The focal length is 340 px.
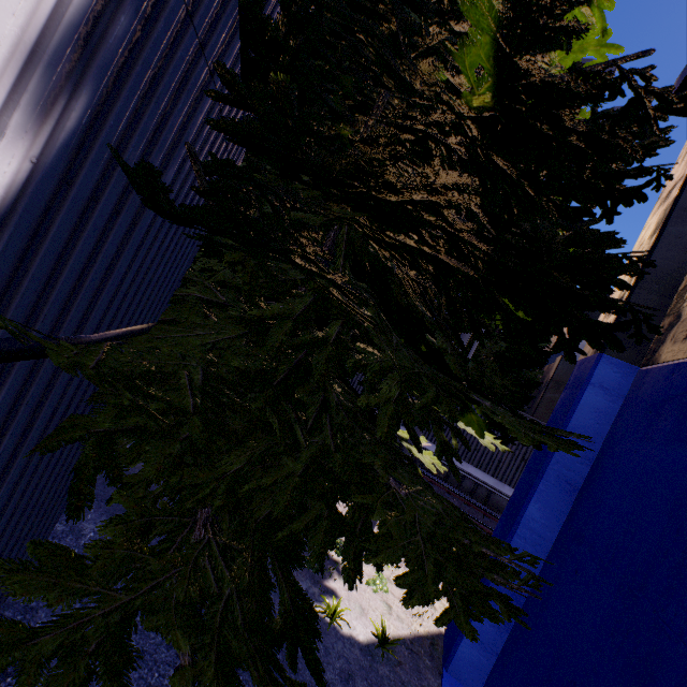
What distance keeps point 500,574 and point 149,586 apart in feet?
8.07

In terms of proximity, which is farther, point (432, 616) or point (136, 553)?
point (432, 616)

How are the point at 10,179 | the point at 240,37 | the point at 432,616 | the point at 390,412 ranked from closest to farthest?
the point at 10,179 < the point at 240,37 < the point at 390,412 < the point at 432,616

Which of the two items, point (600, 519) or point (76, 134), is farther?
point (600, 519)

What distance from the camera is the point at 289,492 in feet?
7.89

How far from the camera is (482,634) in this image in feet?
15.7

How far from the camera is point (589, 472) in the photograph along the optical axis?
4676 mm

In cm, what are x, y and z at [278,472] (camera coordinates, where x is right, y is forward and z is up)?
(-48, 256, -96)

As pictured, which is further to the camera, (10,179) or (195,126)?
(195,126)

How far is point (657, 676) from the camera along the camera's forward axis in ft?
7.61

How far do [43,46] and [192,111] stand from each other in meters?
0.98

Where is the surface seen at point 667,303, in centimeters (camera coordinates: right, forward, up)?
(450, 478, 56)

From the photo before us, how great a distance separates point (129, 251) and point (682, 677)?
431cm

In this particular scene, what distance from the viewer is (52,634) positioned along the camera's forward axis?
1.37 meters

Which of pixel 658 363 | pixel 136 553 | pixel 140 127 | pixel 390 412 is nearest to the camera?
pixel 140 127

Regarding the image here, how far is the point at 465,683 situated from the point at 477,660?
1.15ft

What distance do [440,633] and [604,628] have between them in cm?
356

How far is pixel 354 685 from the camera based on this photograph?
403 centimetres

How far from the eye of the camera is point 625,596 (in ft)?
9.70

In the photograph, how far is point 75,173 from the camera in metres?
1.42

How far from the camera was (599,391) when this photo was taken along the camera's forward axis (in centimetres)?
485

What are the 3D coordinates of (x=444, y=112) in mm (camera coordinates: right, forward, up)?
(953, 3229, 2174)

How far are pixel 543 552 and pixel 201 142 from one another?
612 cm
